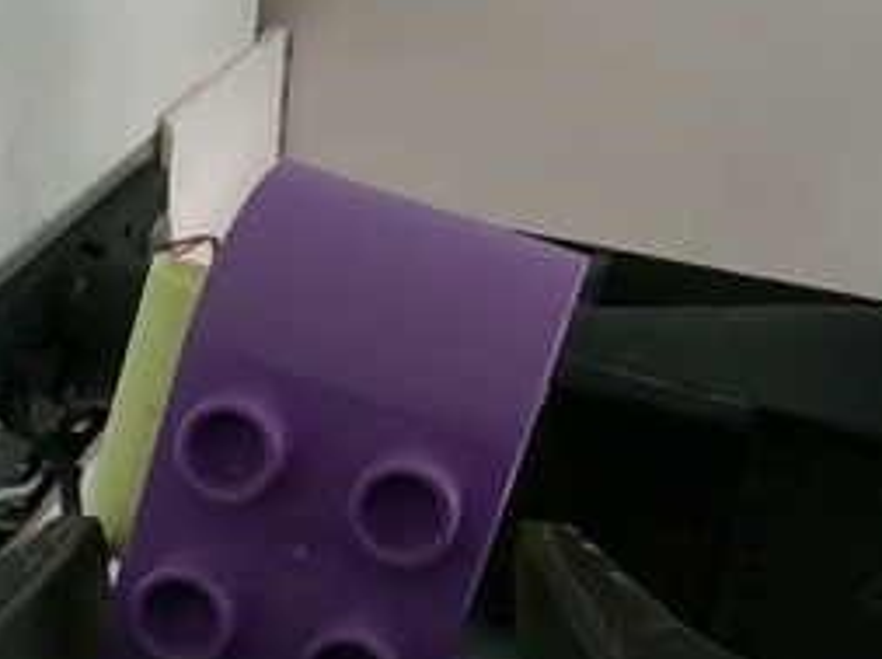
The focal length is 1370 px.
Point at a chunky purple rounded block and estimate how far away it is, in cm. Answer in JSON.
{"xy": [371, 343], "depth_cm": 12.2}
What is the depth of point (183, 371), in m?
0.123
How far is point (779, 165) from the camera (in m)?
0.732
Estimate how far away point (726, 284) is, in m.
0.211
